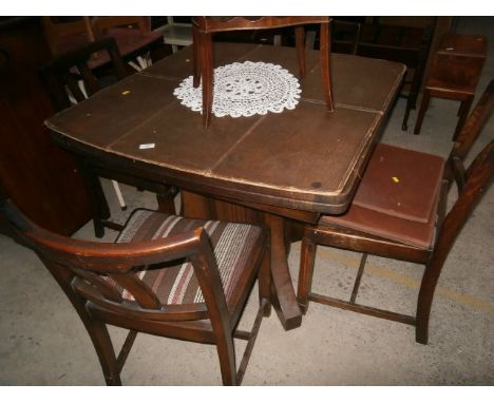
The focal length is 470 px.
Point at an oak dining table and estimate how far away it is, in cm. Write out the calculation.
Pixel: (242, 147)
Endpoints: (52, 134), (372, 150)
Apparent size = √((372 − 52)² + (150 − 134)²) = 320 px
Physical size ≈ 92.3 cm
Depth = focal length × physical size / apparent size = 470 × 92.3 / 320 = 135.6 cm
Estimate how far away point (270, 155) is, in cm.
126.2
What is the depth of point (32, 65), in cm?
176.5
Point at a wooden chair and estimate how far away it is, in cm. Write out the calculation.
Pixel: (76, 90)
Endpoints: (74, 50), (120, 227)
Apparent size = √((120 − 74)² + (227 − 50)²) = 183 px
Physical size ≈ 70.6 cm
Depth = focal length × physical size / apparent size = 470 × 70.6 / 183 = 181.3 cm
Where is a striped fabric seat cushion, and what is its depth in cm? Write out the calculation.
Pixel: (182, 270)
Endpoints: (116, 241), (251, 255)
Apparent size = √((251 − 116)² + (255 − 241)²) = 136 px
Physical size ≈ 39.0 cm
Depth = focal length × physical size / apparent size = 470 × 39.0 / 136 = 134.8 cm
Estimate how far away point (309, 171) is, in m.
1.20
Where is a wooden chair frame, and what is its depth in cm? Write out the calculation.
Pixel: (257, 23)
Endpoints: (194, 55), (329, 43)
Apparent size = √((329 − 194)² + (55 − 43)²) = 136 px
Physical size ≈ 38.2 cm
Depth = focal length × physical size / apparent size = 470 × 38.2 / 136 = 132.0 cm
